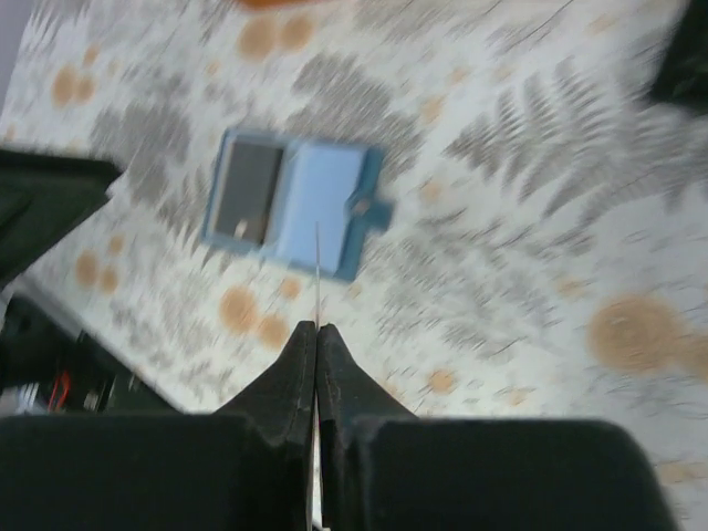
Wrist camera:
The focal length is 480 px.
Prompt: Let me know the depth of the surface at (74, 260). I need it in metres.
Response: The camera is 0.51 metres from the surface at (74, 260).

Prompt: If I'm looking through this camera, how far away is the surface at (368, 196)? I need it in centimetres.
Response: The surface at (368, 196) sits about 36 centimetres away.

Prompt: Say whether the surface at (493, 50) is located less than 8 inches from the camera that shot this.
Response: No.

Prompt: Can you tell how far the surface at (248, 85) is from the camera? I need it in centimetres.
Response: Depth: 42 centimetres.

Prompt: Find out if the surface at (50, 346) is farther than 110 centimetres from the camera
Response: No.

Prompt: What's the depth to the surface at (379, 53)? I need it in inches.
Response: 14 inches, roughly.

